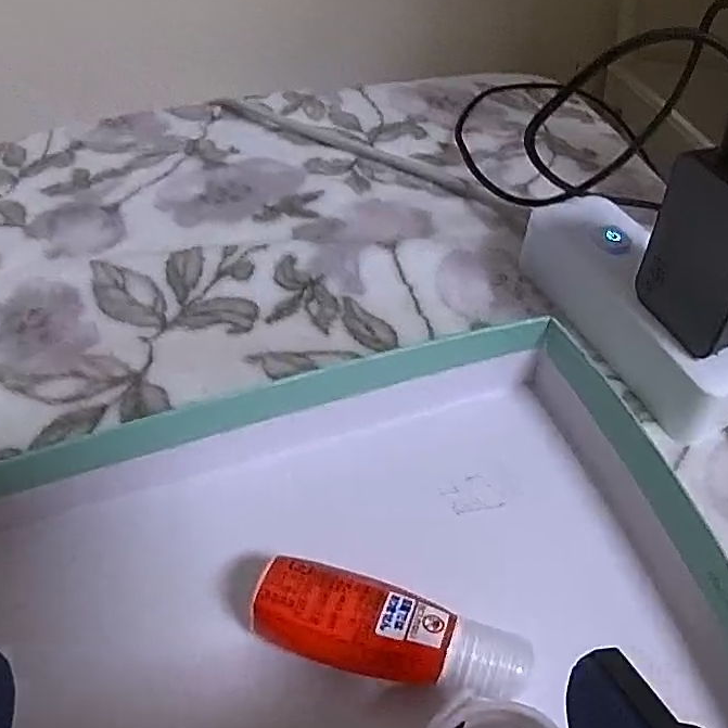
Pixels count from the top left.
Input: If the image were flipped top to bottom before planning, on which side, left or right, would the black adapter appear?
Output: right
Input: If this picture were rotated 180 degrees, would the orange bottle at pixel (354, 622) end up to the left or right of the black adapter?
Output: right
